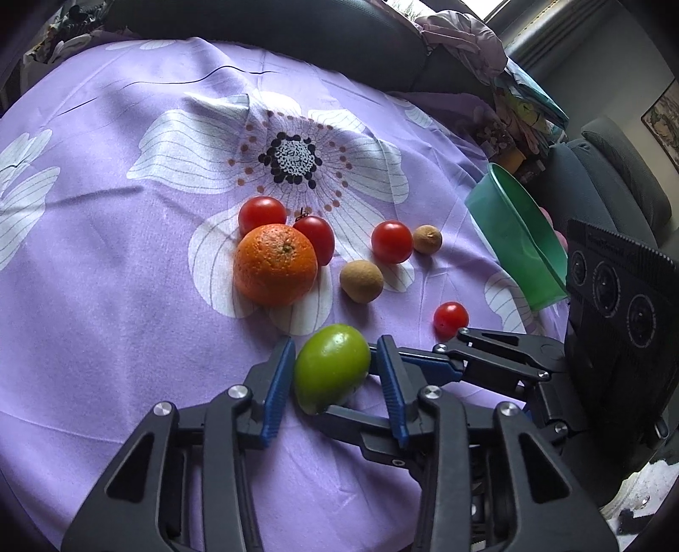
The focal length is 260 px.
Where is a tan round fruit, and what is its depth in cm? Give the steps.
Location: (361, 280)
Edges: (345, 264), (377, 296)
Size in pixels = √((377 - 345)² + (296 - 264)²) = 45 px
True size ≈ 2.7 cm
Depth = focal length · true size / size in pixels = 260 · 2.7 / 45 = 15.6 cm
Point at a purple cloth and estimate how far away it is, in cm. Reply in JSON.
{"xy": [133, 156], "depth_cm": 10.6}
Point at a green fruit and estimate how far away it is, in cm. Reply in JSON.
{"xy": [333, 363], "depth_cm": 10.4}
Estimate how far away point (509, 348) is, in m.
0.12
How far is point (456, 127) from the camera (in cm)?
57.5
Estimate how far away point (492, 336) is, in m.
0.14
